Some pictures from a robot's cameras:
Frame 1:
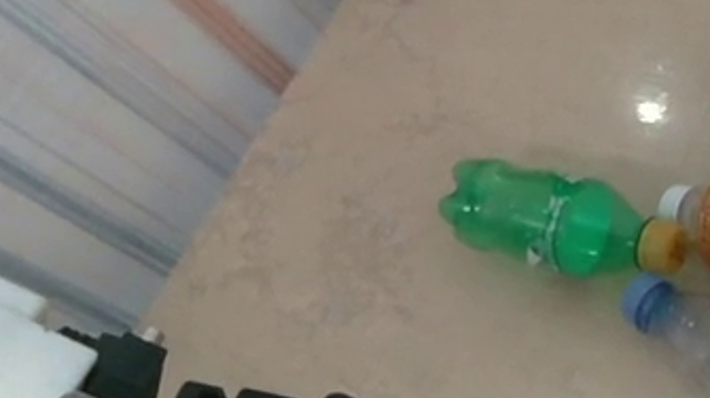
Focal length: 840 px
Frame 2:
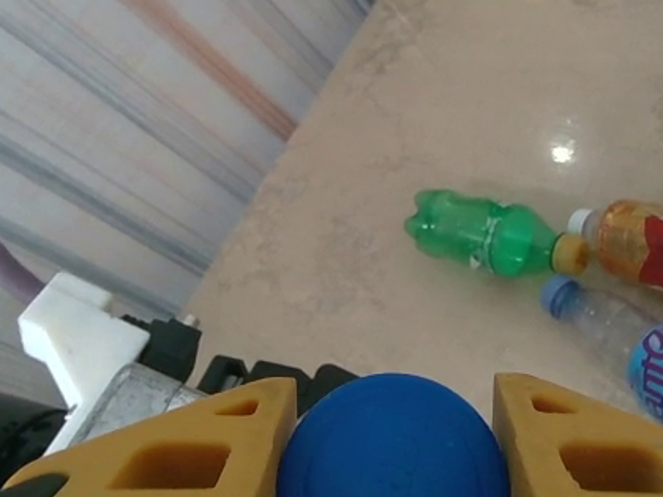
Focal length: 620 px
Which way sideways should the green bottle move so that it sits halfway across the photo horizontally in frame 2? left
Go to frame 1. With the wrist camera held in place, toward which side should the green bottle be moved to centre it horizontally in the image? left
